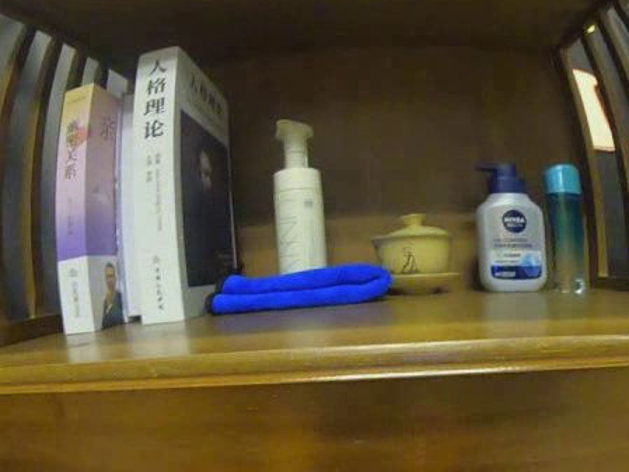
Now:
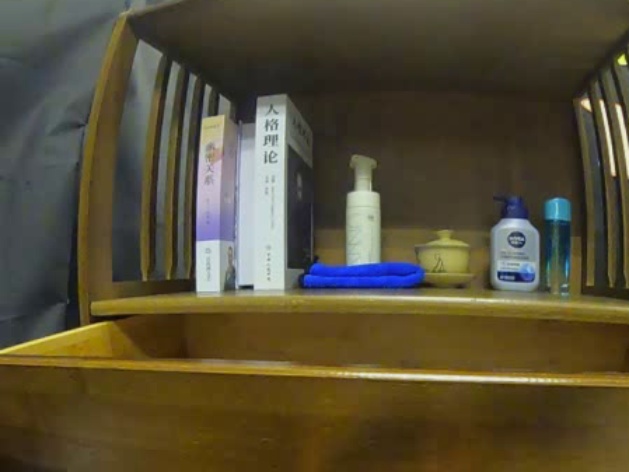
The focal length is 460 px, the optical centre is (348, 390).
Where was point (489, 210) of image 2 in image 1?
[469, 186]
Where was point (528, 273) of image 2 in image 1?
[533, 266]
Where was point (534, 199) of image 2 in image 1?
[530, 167]
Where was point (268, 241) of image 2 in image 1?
[154, 250]
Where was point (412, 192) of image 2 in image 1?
[360, 173]
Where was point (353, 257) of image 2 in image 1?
[288, 260]
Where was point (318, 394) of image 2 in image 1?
moved
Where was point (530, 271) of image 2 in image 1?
[534, 262]
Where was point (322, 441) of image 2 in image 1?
moved
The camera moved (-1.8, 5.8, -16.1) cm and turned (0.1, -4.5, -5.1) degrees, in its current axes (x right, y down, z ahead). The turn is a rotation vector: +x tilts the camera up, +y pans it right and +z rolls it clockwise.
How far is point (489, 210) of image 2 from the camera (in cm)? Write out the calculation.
Match in image 1: (469, 186)
Lens distortion: too large to triangulate
Depth by eye ≈ 59.0 cm
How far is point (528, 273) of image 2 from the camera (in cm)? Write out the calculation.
Match in image 1: (533, 266)
Lens distortion: too large to triangulate
Depth by eye ≈ 52.3 cm
